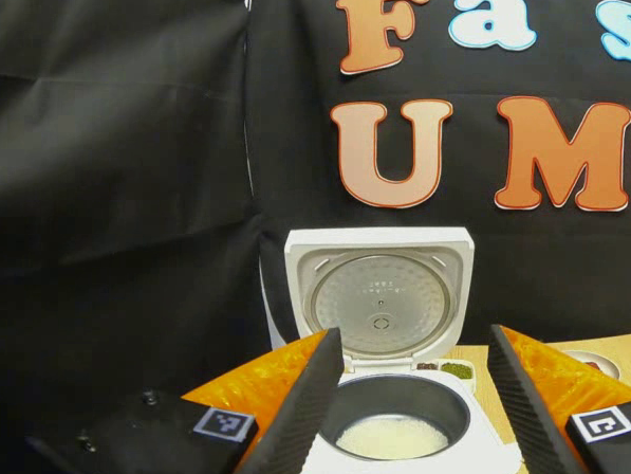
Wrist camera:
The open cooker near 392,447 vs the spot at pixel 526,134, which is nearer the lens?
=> open cooker near 392,447
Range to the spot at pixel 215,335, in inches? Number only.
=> 34.8
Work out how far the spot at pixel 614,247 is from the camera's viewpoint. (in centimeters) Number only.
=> 59.5
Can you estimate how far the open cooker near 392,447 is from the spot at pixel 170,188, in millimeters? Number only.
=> 716
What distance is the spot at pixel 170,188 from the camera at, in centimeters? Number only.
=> 73.9
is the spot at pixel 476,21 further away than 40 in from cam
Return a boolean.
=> False
